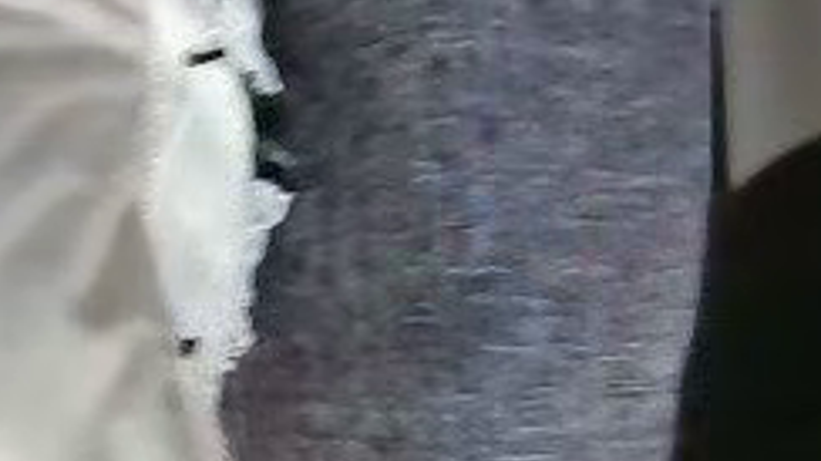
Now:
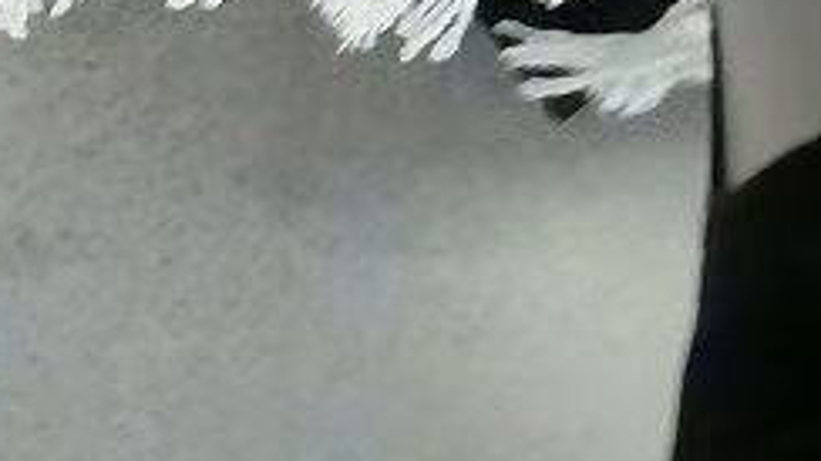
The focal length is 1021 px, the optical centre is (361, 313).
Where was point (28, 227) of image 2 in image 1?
out of view
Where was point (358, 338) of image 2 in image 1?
out of view
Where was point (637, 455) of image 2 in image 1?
out of view
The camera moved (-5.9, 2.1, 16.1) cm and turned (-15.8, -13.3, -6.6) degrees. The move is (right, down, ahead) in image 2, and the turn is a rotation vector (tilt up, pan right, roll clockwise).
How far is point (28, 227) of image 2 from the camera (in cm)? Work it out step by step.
Match in image 1: out of view, so can't triangulate
Estimated depth ≈ 35.4 cm
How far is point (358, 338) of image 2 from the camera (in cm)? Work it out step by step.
Match in image 1: out of view, so can't triangulate
Estimated depth ≈ 43.7 cm
